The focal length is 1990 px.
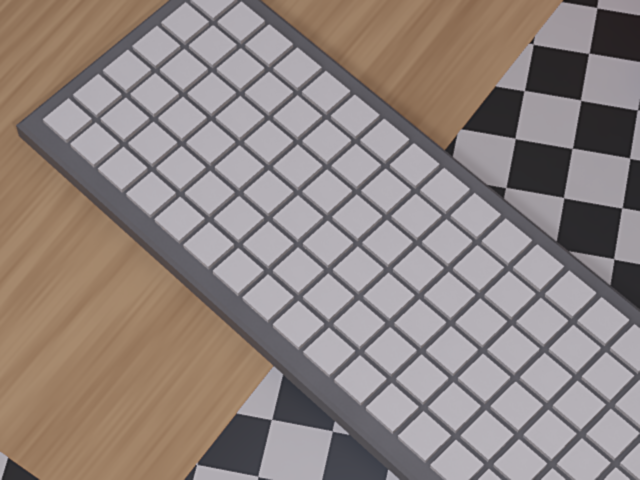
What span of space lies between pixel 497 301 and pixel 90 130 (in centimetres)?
20.6

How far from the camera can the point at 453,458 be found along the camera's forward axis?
84.7cm

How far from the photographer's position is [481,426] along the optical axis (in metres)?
0.85

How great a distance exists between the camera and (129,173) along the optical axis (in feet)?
3.00

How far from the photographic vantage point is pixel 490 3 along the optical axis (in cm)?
97.8

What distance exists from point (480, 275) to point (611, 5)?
17.3 cm

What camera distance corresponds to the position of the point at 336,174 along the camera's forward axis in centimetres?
91.7

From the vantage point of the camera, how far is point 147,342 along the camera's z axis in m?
0.89

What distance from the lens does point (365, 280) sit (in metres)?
0.89

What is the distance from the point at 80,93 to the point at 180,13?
0.210ft

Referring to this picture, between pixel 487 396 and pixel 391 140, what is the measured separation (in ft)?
0.44

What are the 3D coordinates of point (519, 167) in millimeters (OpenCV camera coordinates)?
(94, -34, 934)

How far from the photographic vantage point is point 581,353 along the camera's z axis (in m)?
0.87

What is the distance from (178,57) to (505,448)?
0.809ft

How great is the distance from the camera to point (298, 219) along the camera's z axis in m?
0.90

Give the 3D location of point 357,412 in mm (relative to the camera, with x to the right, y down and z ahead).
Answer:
(16, 75, 861)

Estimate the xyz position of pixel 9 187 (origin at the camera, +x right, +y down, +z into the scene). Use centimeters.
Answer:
(-14.5, -2.5, 93.2)

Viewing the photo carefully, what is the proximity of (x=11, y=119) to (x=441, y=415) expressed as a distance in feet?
0.84
